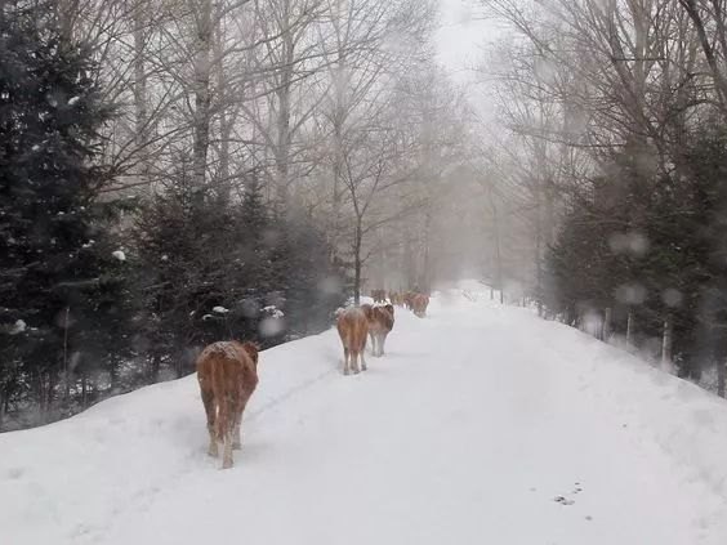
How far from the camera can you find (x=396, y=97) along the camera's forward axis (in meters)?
26.9

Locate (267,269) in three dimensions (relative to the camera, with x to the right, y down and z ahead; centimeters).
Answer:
(-233, -6, 1510)

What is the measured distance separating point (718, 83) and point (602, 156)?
16.4 ft

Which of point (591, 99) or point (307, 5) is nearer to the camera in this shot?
point (591, 99)

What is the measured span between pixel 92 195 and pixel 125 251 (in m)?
1.04

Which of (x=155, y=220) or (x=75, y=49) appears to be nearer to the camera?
(x=75, y=49)

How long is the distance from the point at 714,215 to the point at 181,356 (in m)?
10.7

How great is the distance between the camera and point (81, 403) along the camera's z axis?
10538 mm

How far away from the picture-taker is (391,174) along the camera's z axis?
3077 centimetres

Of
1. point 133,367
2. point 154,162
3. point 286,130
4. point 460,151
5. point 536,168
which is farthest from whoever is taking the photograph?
point 460,151

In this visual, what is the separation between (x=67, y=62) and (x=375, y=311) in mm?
8227

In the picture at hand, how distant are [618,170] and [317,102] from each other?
49.0ft

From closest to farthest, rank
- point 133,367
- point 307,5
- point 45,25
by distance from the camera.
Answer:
point 45,25 → point 133,367 → point 307,5

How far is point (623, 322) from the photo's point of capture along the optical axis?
17.5 meters

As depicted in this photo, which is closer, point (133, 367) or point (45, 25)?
point (45, 25)

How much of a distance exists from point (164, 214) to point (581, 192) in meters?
10.2

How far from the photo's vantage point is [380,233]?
149ft

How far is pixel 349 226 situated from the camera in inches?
1057

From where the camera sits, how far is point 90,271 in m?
9.49

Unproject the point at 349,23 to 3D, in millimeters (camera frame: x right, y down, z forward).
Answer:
(-502, -9540, 23520)

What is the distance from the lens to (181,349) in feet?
44.9

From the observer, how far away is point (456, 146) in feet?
119

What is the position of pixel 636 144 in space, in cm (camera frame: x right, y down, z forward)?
(564, -264, 1234)
